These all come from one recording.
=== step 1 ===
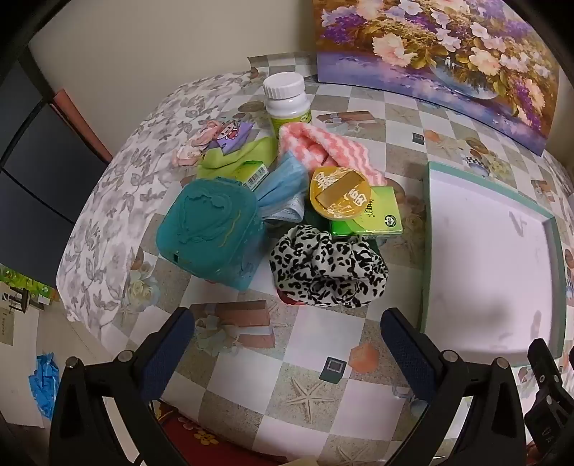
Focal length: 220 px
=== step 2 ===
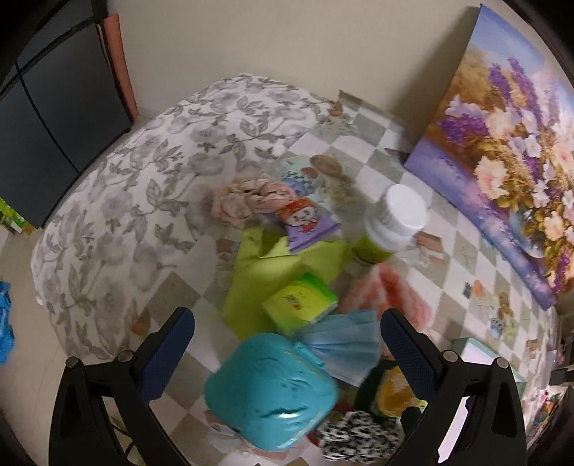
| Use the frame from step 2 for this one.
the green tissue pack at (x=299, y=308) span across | 6 cm |
